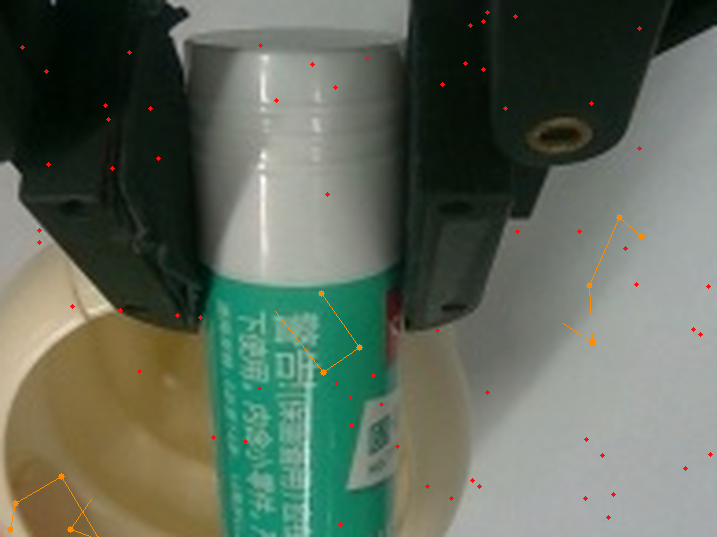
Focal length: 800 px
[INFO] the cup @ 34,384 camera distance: 6.4 inches.
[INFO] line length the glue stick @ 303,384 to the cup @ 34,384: 3.5 inches.
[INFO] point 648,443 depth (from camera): 10.3 inches.
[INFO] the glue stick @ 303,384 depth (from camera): 3.8 inches.
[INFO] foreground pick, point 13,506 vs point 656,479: Point 13,506.
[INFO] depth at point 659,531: 10.8 inches.
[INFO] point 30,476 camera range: 6.6 inches.
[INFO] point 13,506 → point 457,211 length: 4.8 inches.
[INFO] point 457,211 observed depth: 3.1 inches.
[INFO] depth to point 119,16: 3.2 inches.
